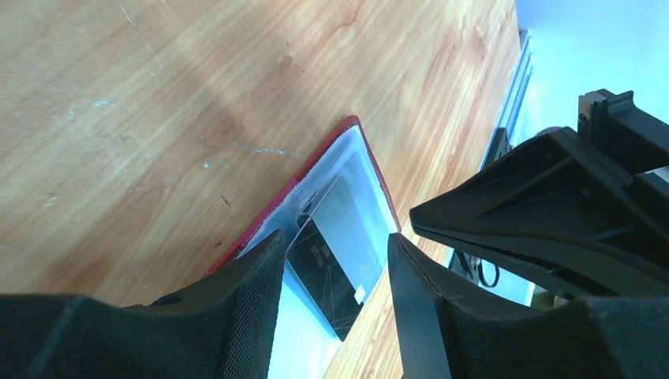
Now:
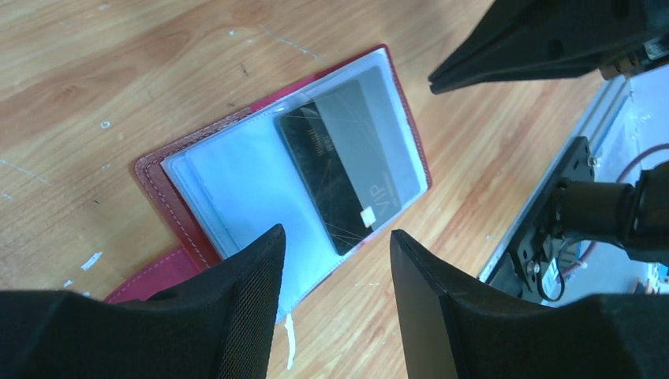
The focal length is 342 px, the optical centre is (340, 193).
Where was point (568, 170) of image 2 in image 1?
[495, 163]
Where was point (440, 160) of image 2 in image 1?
[404, 201]
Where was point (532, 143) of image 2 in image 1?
[469, 150]
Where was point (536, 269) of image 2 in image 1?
[477, 262]
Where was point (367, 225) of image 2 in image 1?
[359, 302]
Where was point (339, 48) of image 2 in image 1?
[313, 133]
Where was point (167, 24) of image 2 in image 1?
[133, 187]
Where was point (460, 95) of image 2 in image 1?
[416, 133]
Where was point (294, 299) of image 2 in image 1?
out of view
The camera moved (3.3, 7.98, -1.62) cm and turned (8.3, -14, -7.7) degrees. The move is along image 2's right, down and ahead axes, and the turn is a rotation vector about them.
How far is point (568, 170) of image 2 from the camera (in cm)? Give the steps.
Same point in image 1: (495, 163)
Lens distortion: small
Without the rotation = (495, 163) rotated by (-8.3, 14, 7.7) degrees = (611, 243)
Shift in y = 243 - 170 = 73 px
Pixels from centre = 243 - 193 = 50 px
Depth = (focal length * move down - pixels from centre * move ahead) / shift = (342 * 7.98 - 50 * (-1.62)) / 73 = (2729.16 - (-81)) / 73 = 2810.16 / 73 = 38.5 cm
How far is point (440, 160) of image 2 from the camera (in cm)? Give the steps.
Same point in image 1: (404, 201)
Lens distortion: small
Without the rotation = (404, 201) rotated by (-8.3, 14, 7.7) degrees = (493, 269)
Shift in y = 269 - 160 = 109 px
Pixels from centre = 269 - 193 = 76 px
Depth = (focal length * move down - pixels from centre * move ahead) / shift = (342 * 7.98 - 76 * (-1.62)) / 109 = (2729.16 - (-123.12)) / 109 = 2852.28 / 109 = 26.2 cm
